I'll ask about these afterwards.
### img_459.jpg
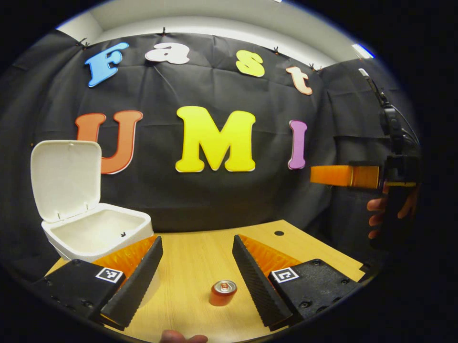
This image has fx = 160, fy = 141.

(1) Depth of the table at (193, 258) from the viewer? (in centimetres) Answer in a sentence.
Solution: The estimated depth of the table at (193, 258) from the camera is 47 cm.
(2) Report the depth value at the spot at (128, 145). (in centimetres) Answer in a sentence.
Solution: Measured from the camera, the spot at (128, 145) is 48 cm away.
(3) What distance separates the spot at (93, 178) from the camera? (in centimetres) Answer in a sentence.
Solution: The spot at (93, 178) has a depth from the camera of 27 cm.
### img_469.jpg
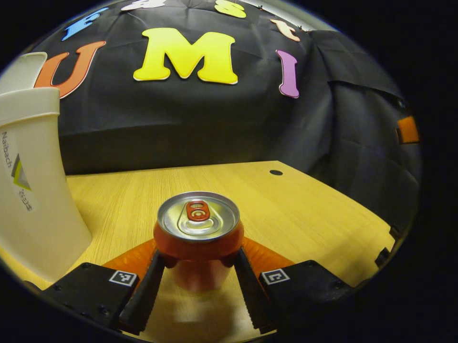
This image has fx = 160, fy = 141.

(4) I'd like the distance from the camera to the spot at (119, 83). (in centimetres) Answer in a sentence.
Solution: The picture puts the spot at (119, 83) at a depth of 29 cm.
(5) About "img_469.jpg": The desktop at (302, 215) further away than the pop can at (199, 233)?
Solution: yep
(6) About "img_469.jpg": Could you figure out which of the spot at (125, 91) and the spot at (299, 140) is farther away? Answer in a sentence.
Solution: Looking at the spot at (125, 91) and the spot at (299, 140), the one further back is the spot at (299, 140).
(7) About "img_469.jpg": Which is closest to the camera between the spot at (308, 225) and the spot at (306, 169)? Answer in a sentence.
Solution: Of the spot at (308, 225) and the spot at (306, 169), the lower depth value goes to the spot at (308, 225).
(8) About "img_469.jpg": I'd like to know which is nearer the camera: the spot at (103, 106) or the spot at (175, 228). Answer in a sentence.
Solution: Comparing the spot at (103, 106) with the spot at (175, 228), the nearer to the camera is the spot at (175, 228).
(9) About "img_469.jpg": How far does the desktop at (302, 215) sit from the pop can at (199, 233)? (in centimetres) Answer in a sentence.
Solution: The segment joining the pop can at (199, 233) and the desktop at (302, 215) has a length of 31 cm.
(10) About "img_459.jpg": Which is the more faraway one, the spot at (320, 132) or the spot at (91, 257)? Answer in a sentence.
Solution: Between the spot at (320, 132) and the spot at (91, 257), the more distant from the lens is the spot at (320, 132).
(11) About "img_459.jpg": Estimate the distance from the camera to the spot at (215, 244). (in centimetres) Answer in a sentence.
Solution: Along the camera's viewing axis, the spot at (215, 244) is 59 cm out.
